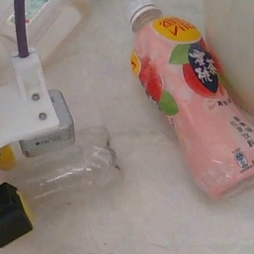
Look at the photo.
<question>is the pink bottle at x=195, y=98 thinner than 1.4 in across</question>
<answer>Nope</answer>
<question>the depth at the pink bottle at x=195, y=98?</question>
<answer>Looks like 32 cm.</answer>
